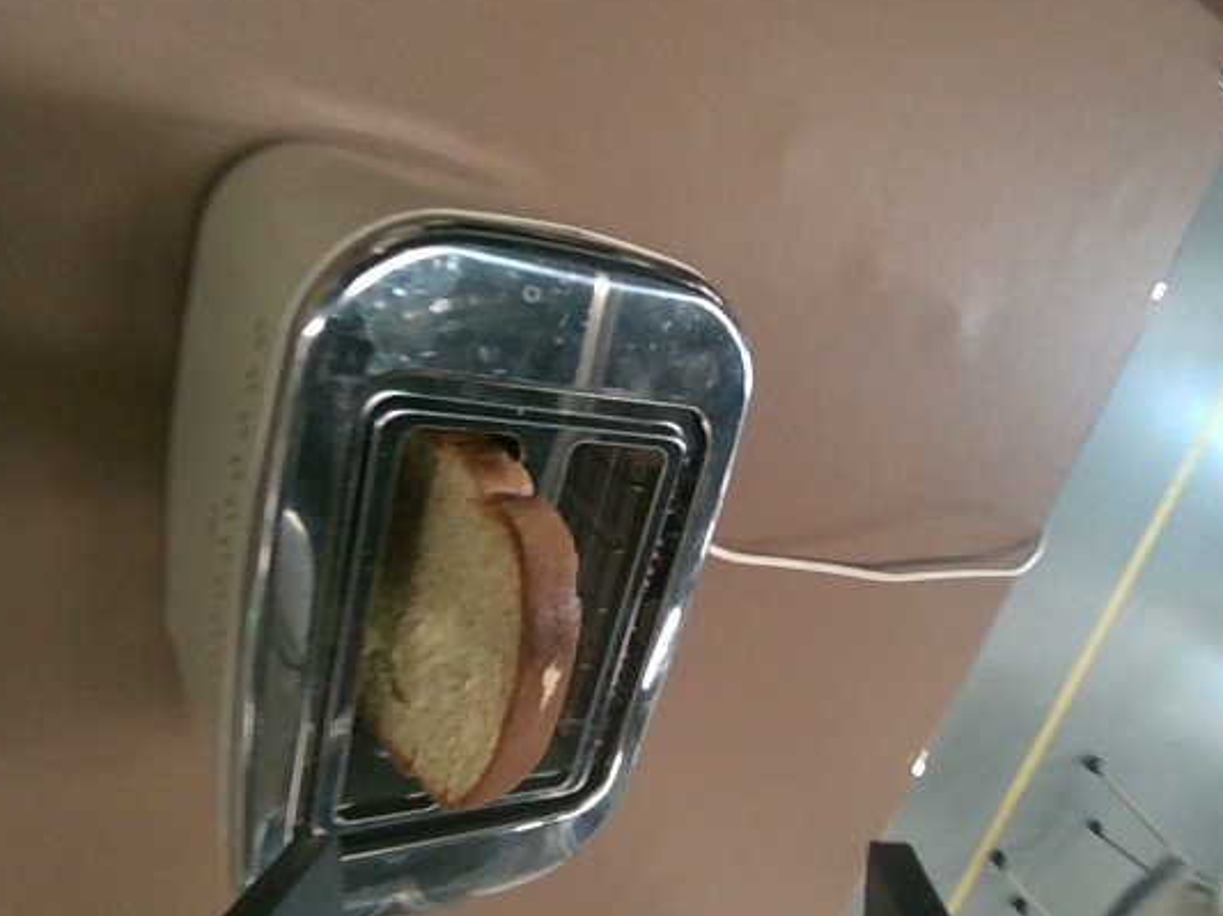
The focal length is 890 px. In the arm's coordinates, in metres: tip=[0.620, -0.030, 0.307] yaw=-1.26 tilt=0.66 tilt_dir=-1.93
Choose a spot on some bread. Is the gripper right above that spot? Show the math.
Bread: at (476, 609)
Spot straight below the gripper: (381, 534)
Error right in the picture ≈ 0.012 m
Error up in the picture ≈ -0.007 m
Picture right, in the arm's axes = (cos(yaw), sin(yaw)) = (cos(-1.26), sin(-1.26)) = (0.306, -0.952)
Picture up, in the arm's axes = (-sin(yaw), cos(yaw)) = (0.952, 0.306)
Move = error right · picture right + error up · picture up = 0.012 · (0.306, -0.952) + (-0.007) · (0.952, 0.306) = (-0.003, -0.014) m
Goal = tip + move = (0.620, -0.030) + (-0.003, -0.014) = (0.617, -0.044) m
Length of the move = √((-0.003)² + (-0.014)²) = 0.014 m
Lined up (within 0.02 m)? 0.014 < 0.02, so yes
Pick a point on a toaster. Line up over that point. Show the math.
Toaster: at (375, 304)
Spot straight below the gripper: (381, 534)
Error right in the picture ≈ 0.004 m
Error up in the picture ≈ 0.075 m
Picture right, in the arm's axes = (cos(yaw), sin(yaw)) = (cos(-1.26), sin(-1.26)) = (0.306, -0.952)
Picture up, in the arm's axes = (-sin(yaw), cos(yaw)) = (0.952, 0.306)
Move = error right · picture right + error up · picture up = 0.004 · (0.306, -0.952) + 0.075 · (0.952, 0.306) = (0.073, 0.019) m
Goal = tip + move = (0.620, -0.030) + (0.073, 0.019) = (0.693, -0.011) m
Length of the move = √(0.073² + 0.019²) = 0.075 m
Lined up before the move (within 0.02 m)? 0.075 ≥ 0.02, so no
